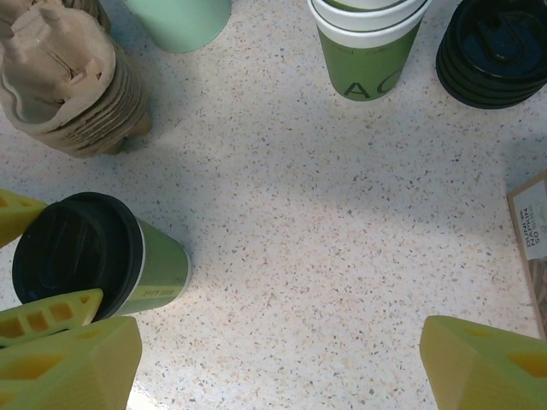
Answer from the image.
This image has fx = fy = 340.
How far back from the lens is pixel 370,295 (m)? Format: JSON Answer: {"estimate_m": 0.274}
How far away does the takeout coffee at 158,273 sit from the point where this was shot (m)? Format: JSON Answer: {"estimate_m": 0.238}
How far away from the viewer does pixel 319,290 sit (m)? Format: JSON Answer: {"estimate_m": 0.284}
